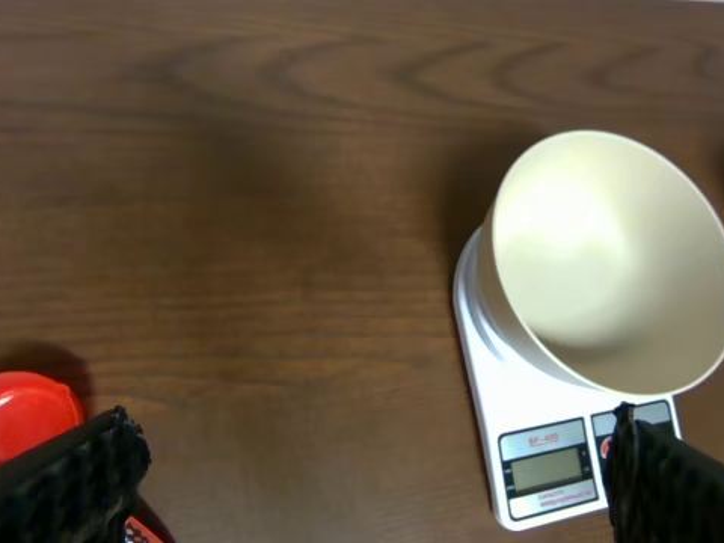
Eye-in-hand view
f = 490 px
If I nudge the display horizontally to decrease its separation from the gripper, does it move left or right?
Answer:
Left
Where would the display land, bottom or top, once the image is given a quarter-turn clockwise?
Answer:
Bottom
